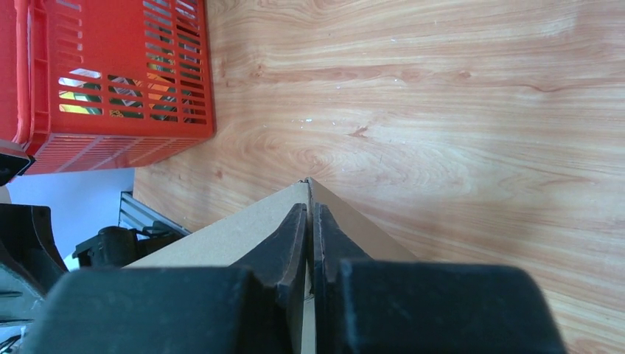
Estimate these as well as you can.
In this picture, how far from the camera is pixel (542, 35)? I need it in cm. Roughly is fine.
23

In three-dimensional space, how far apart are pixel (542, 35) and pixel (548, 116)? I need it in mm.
61

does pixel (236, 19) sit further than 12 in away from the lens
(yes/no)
Yes

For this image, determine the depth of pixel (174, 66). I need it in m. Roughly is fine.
0.46

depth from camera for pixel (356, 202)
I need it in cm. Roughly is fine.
34

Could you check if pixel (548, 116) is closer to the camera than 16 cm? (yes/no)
No

